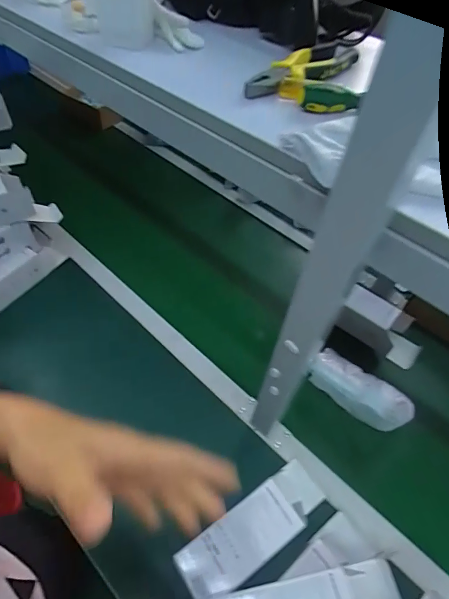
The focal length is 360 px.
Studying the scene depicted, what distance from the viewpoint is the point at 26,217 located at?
0.704m

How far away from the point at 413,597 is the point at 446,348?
448 mm

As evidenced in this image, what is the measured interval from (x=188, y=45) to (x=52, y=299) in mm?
583

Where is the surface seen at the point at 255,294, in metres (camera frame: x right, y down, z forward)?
(0.089, -0.014, 1.028)

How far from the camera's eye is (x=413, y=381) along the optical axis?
720mm

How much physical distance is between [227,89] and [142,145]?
697mm

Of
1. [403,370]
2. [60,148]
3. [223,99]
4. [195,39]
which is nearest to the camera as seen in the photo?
[195,39]

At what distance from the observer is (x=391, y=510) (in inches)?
30.03

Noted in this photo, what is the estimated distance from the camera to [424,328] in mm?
768

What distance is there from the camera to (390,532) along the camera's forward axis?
545 mm

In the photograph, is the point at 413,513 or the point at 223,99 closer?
the point at 223,99

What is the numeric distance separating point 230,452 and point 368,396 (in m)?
0.262

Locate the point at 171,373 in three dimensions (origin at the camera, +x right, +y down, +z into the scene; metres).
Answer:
(-0.106, 0.148, 0.721)

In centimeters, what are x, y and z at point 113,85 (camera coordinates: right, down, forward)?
(-13.1, -25.2, 42.7)

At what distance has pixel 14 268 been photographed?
0.737m

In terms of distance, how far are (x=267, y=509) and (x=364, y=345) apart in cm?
37.4

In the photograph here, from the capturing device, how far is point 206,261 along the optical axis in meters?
1.061

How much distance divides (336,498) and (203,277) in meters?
0.687

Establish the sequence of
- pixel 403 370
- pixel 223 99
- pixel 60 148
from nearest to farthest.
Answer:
pixel 223 99
pixel 403 370
pixel 60 148

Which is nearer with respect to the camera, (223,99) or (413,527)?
(223,99)

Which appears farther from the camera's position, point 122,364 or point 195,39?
point 122,364

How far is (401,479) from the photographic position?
0.760m

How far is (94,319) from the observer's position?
787 mm
